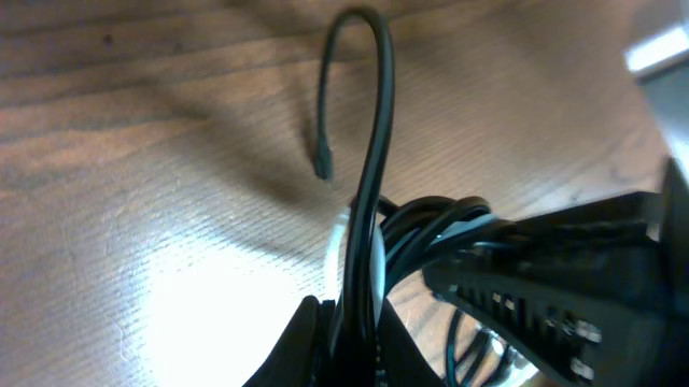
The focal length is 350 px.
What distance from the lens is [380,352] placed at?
65 millimetres

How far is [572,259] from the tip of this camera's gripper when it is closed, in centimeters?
7.2

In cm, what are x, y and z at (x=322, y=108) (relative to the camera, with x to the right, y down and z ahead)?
(-1.5, -5.3, 21.6)

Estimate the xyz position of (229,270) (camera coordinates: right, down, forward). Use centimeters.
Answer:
(-6.9, 4.5, 20.6)

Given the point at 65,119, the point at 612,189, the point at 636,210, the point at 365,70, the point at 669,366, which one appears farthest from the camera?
the point at 612,189

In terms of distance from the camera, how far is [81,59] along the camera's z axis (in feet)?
0.527

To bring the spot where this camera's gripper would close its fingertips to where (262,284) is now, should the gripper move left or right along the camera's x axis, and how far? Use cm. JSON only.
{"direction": "left", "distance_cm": 5.2}

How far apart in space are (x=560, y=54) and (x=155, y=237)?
34.3 centimetres

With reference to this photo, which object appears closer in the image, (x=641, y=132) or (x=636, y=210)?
(x=636, y=210)

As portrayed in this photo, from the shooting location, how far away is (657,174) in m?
0.404

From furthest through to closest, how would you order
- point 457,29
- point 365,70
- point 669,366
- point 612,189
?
point 612,189, point 457,29, point 365,70, point 669,366

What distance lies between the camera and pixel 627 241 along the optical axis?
0.339 feet

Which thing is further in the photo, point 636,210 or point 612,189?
point 612,189

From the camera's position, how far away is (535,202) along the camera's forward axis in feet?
1.040

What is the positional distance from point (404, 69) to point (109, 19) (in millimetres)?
168

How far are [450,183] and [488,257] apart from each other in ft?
0.481

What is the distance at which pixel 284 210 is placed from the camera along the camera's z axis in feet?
0.705

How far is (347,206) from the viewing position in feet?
0.767

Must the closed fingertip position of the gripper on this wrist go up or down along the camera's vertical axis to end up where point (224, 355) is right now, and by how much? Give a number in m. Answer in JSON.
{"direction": "down", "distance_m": 0.065}

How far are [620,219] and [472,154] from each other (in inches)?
6.80

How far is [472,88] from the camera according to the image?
26.5 centimetres

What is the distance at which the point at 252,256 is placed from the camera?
0.211 meters

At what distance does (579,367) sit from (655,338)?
0.036 meters

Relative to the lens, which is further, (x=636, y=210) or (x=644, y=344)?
(x=636, y=210)

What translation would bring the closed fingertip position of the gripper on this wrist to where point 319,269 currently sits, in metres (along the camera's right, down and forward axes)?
(-0.018, 0.016, 0.136)

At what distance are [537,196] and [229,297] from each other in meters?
0.274

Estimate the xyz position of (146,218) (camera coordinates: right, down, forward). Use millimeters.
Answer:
(-105, 13, 182)
